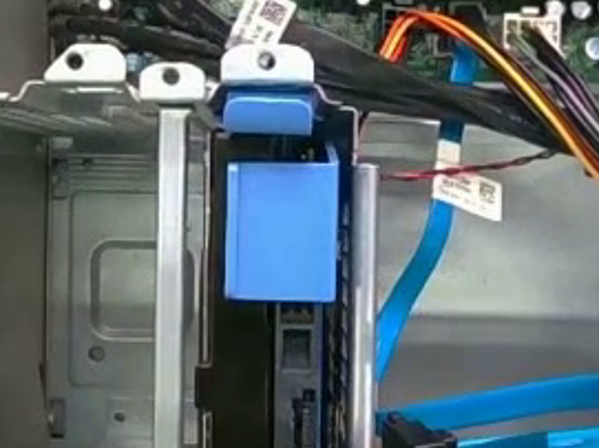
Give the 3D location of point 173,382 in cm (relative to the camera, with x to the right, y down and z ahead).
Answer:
(-2.5, 3.1, 17.0)

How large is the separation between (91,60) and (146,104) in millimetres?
16

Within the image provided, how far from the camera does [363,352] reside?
0.179 metres

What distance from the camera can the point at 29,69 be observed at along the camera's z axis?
0.870ft

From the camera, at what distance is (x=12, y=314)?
10.53 inches

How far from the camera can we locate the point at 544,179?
1.076ft

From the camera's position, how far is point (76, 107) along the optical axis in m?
0.200

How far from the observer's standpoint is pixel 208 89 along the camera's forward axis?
16.6 cm

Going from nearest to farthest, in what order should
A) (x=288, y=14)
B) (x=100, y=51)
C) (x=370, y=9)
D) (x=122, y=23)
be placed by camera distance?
(x=100, y=51) < (x=288, y=14) < (x=122, y=23) < (x=370, y=9)

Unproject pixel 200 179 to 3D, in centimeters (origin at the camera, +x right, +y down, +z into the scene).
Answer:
(-1.9, -0.9, 17.0)

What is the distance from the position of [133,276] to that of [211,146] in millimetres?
162

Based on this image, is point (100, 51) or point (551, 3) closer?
point (100, 51)

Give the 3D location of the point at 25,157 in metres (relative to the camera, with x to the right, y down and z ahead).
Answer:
(-0.091, -0.022, 0.285)

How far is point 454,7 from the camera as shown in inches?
11.25

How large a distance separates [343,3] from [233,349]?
167mm

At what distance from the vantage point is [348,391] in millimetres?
180

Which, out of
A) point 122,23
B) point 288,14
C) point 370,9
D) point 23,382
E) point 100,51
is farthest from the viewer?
point 370,9

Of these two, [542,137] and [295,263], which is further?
[542,137]

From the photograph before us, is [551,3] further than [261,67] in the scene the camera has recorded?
Yes

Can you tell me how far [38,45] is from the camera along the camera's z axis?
0.918 ft

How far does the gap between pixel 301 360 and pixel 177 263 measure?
0.031 m

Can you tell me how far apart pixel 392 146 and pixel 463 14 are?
50 mm

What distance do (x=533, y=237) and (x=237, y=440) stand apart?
0.620 feet
